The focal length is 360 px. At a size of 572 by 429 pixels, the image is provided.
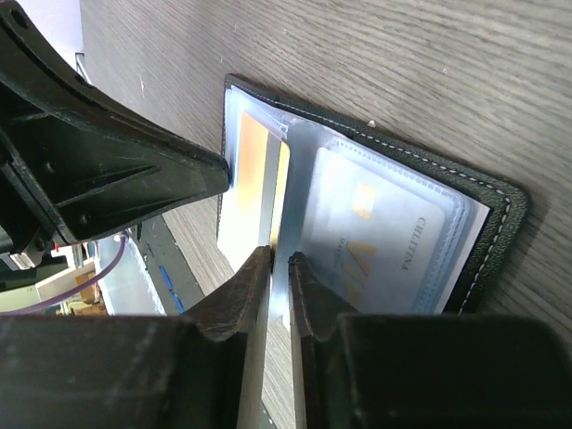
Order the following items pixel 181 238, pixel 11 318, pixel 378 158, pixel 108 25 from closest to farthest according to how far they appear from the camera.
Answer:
1. pixel 11 318
2. pixel 378 158
3. pixel 181 238
4. pixel 108 25

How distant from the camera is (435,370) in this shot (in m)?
0.032

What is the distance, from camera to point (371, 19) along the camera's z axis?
0.113m

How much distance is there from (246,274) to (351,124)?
61 millimetres

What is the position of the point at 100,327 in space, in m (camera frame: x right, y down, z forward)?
(-0.017, 0.011, 0.034)

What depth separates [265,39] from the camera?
6.35 inches

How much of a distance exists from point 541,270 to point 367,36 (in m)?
0.084

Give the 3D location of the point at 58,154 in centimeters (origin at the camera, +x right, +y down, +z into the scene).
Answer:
(-9.9, -2.6, 15.6)

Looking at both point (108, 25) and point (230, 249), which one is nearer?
point (230, 249)

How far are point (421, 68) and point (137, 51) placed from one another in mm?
299

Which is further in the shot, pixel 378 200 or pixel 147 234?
pixel 147 234

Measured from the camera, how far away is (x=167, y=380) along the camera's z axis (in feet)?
0.117

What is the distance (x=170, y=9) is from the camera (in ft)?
0.806

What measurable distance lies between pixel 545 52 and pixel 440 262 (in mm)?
54

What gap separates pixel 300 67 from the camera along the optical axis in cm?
14.5

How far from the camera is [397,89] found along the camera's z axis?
0.359 ft

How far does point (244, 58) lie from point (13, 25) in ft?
0.313

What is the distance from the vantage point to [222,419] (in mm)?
64

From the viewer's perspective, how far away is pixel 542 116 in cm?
8.0

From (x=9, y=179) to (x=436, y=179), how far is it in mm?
162

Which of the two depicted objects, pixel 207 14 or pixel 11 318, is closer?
pixel 11 318

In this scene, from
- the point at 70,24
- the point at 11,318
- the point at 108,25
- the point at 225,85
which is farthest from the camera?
the point at 70,24

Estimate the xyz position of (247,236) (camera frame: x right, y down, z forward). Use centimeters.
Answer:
(-1.9, 1.1, 18.4)
